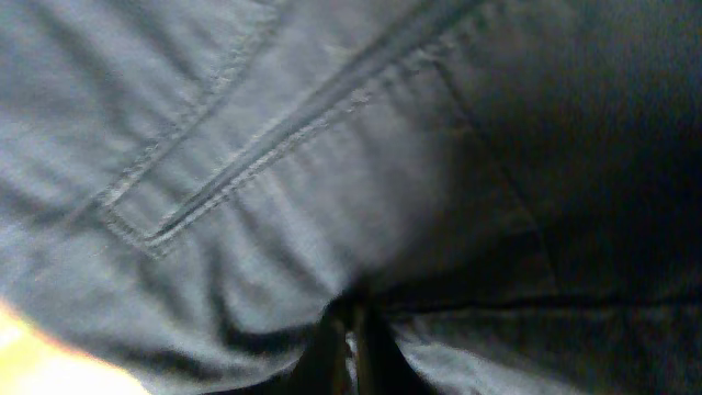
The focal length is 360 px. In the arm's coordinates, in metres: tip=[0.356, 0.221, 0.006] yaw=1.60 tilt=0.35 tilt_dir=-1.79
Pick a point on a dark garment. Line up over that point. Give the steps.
Dark garment: at (349, 196)
Where the gripper would land: (363, 296)
Offset right in the image ≈ -0.004 m
Offset up in the image ≈ 0.031 m
Image right, in the arm's axes = (cos(yaw), sin(yaw)) = (cos(1.60), sin(1.60)) = (-0.029, 1.000)
Image up, in the arm's axes = (-sin(yaw), cos(yaw)) = (-1.000, -0.029)
Move = offset right * image right + offset up * image up = -0.004 * (-0.029, 1.000) + 0.031 * (-1.000, -0.029) = (-0.031, -0.005) m
New position = tip + move = (0.356, 0.221) + (-0.031, -0.005) = (0.325, 0.216) m
Distance to move = sqrt((-0.031)^2 + (-0.005)^2) = 0.031 m
Lined up before moving (within 0.02 m)? 0.031 >= 0.02, so no
